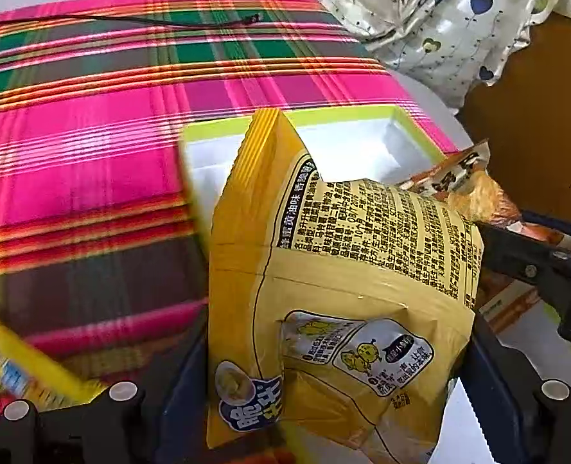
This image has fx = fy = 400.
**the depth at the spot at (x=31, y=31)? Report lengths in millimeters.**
302 mm.

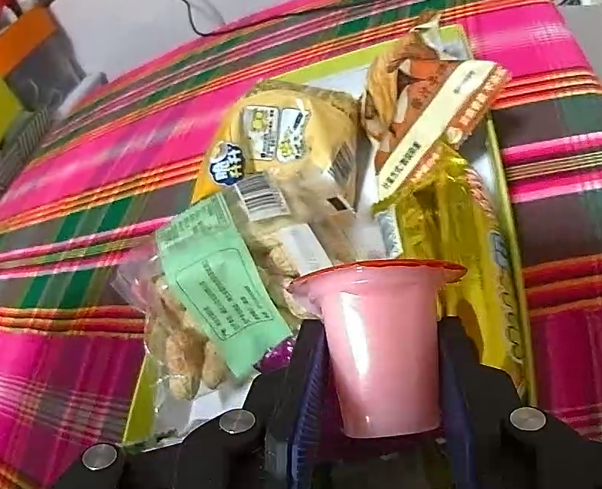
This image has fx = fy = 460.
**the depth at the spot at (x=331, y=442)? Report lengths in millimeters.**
123 mm.

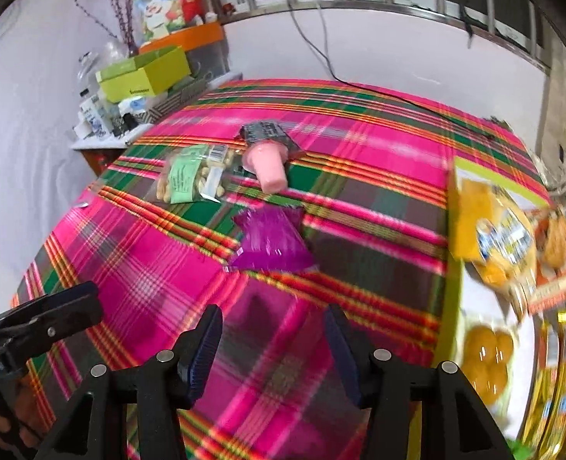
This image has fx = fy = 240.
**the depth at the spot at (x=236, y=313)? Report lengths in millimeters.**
159 mm.

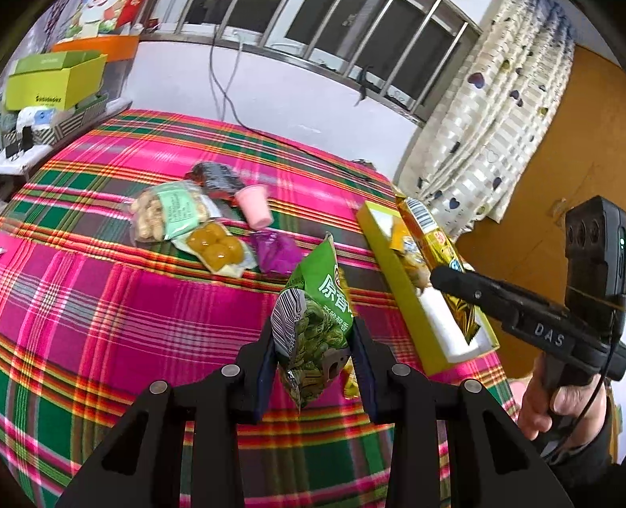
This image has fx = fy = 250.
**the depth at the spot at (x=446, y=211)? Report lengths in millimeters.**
895 mm.

